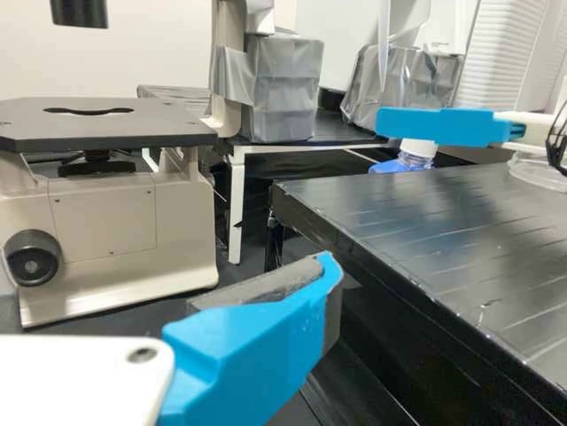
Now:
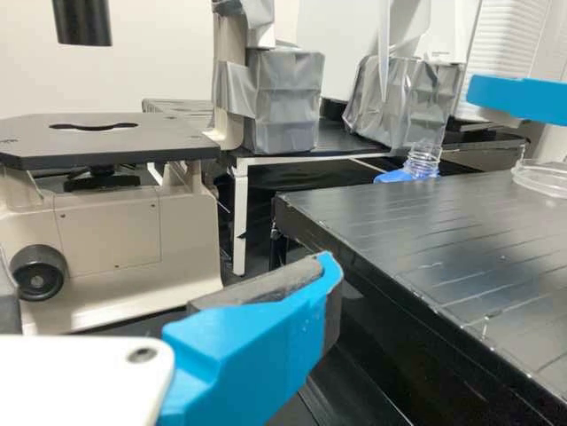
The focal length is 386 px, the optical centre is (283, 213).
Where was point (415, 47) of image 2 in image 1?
[414, 37]
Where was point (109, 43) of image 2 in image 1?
[105, 26]
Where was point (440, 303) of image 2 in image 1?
[438, 291]
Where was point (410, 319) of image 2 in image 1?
[407, 307]
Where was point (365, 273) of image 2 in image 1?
[362, 261]
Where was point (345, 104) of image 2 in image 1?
[343, 94]
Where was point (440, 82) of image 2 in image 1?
[439, 73]
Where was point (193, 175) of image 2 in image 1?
[190, 162]
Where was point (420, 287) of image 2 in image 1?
[418, 276]
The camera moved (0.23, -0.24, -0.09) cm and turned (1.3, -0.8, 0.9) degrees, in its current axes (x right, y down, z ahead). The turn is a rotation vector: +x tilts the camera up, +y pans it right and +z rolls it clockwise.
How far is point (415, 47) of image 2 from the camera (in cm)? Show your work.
In image 1: (414, 37)
Lens distortion: small
Without the rotation = (414, 37) rotated by (-1.3, 0.8, -0.9) degrees = (416, 45)
Disparity in y = 45 - 47 = -2 px, too small to triangulate
Estimated depth ~ 53.0 cm
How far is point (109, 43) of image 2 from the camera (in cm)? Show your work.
In image 1: (105, 26)
Lens distortion: small
Without the rotation = (105, 26) rotated by (-1.3, 0.8, -0.9) degrees = (111, 41)
Disparity in x = 111 - 109 = 2 px, too small to triangulate
Estimated depth ~ 35.2 cm
